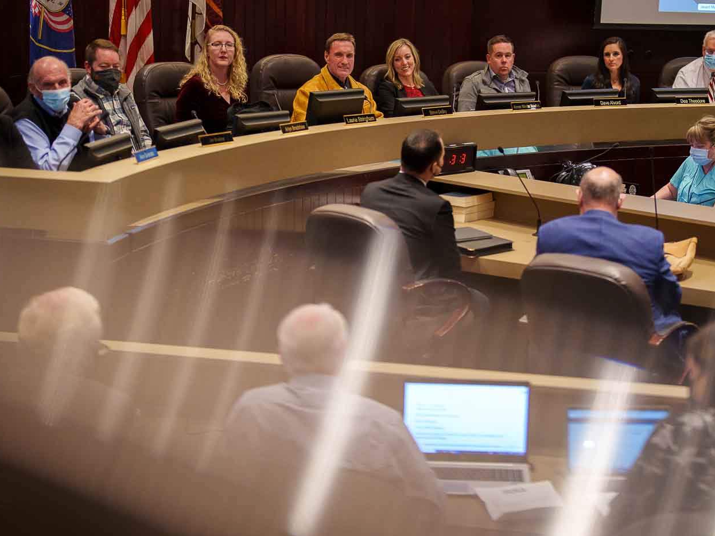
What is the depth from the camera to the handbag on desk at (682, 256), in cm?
383.0
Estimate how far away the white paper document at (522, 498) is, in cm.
237.1
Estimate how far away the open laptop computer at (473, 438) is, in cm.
247.9
